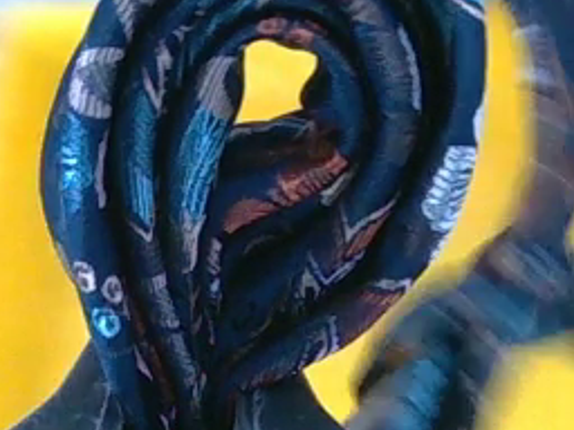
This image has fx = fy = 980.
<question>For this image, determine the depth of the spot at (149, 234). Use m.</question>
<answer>0.101 m.</answer>
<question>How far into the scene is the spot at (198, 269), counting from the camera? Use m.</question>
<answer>0.107 m.</answer>
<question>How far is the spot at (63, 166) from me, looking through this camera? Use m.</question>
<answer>0.096 m.</answer>
